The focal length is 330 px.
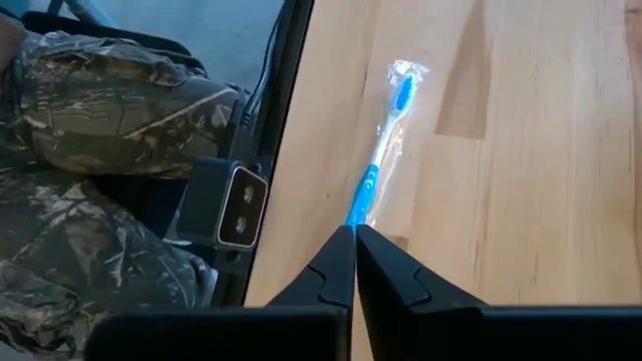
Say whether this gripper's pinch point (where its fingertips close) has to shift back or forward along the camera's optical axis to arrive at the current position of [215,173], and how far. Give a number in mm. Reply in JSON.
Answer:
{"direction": "forward", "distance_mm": 58}

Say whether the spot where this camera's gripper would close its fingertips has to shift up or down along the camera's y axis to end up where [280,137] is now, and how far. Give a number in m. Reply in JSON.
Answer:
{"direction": "up", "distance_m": 0.048}

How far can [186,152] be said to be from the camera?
0.487 meters

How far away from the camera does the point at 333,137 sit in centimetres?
21.8

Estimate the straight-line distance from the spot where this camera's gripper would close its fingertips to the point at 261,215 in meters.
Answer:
0.104

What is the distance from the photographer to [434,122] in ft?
0.689

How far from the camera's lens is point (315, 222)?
20.6 centimetres

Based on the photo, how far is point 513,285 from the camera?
0.595 ft

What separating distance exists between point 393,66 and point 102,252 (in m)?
0.476

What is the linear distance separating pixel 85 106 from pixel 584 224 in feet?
1.897

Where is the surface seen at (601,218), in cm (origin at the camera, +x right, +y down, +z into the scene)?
(15.6, 2.2, 18.3)

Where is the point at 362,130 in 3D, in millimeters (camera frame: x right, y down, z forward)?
(23, -33, 216)

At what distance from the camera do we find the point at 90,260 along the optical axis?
17.95 inches

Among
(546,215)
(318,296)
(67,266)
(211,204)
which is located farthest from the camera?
(67,266)

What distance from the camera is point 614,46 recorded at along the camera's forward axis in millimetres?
205

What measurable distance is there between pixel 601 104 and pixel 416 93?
11.1cm

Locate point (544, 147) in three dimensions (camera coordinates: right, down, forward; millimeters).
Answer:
(133, -20, 197)

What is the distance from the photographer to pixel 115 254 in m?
0.464

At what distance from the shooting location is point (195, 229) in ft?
0.529

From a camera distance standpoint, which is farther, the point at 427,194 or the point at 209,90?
the point at 209,90

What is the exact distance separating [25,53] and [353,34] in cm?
52.0

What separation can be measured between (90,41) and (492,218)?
591 mm

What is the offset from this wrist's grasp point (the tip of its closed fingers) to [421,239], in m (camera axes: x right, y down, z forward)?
(0.046, 0.017, 0.085)

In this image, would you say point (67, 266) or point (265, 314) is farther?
point (67, 266)

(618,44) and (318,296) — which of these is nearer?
(318,296)

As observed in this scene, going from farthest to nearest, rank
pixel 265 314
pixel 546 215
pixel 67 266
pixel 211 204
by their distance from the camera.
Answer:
1. pixel 67 266
2. pixel 546 215
3. pixel 211 204
4. pixel 265 314

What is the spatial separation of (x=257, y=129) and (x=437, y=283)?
185 millimetres
